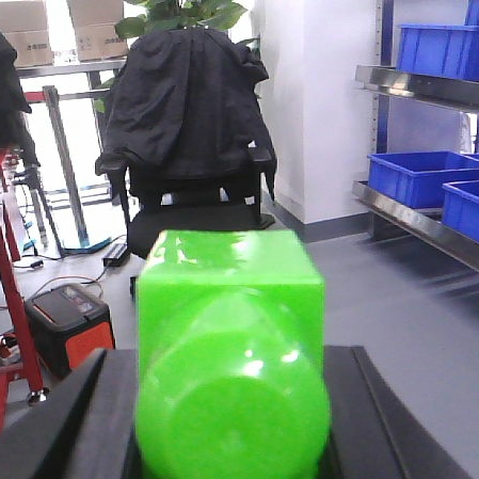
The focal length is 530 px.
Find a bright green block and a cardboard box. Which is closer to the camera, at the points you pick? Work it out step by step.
Bright green block: pixel (233, 408), depth ≈ 7.5 cm
Cardboard box: pixel (97, 42), depth ≈ 269.1 cm
Compare the depths: 7.5 < 269.1
Answer: bright green block
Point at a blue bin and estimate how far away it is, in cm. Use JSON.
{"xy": [413, 178], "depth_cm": 211.7}
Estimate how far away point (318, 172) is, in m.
2.604
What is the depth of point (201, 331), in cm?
8.2
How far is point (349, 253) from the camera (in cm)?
262.2
